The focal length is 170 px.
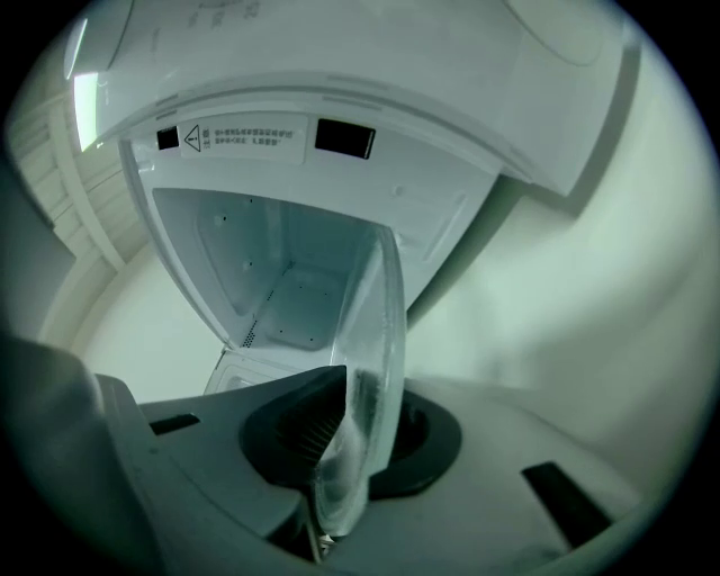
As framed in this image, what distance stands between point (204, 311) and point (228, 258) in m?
0.077

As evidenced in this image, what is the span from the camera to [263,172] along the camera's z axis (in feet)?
0.205

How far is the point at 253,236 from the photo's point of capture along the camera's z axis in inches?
9.47

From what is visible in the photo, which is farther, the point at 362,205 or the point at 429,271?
the point at 429,271

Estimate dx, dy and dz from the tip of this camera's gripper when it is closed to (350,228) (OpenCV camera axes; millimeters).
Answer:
(-13, -166, 232)

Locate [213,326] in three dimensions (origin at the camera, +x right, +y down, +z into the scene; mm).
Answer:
(-225, 66, 209)

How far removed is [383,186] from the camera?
0.063 metres

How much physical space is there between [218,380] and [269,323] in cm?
14.3

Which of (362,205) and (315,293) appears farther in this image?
(315,293)

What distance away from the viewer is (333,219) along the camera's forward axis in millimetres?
328

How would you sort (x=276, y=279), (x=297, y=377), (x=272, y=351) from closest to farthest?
(x=297, y=377) → (x=272, y=351) → (x=276, y=279)

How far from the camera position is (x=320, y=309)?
0.383 metres

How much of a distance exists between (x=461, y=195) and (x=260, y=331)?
359 mm

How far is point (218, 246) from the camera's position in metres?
0.163

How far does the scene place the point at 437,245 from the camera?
78 mm

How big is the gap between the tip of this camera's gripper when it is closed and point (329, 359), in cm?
21.9

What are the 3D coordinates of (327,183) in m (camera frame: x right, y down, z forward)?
(-0.013, -0.042, 0.065)

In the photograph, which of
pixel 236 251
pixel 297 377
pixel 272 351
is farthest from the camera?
pixel 272 351

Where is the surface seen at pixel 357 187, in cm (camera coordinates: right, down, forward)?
(-0.1, -4.0, 6.5)

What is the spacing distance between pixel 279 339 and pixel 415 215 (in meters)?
0.325

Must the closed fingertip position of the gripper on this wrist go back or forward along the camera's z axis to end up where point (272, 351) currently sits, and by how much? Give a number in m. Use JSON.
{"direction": "forward", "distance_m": 0.173}

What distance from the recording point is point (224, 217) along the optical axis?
6.21 inches

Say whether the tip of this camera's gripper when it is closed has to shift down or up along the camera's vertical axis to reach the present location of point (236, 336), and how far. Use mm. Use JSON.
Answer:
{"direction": "down", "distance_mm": 37}

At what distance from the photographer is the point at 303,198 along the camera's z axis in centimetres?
7.1

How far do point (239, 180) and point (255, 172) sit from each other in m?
0.012

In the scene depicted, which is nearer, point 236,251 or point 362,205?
point 362,205

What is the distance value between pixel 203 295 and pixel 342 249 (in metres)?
0.281
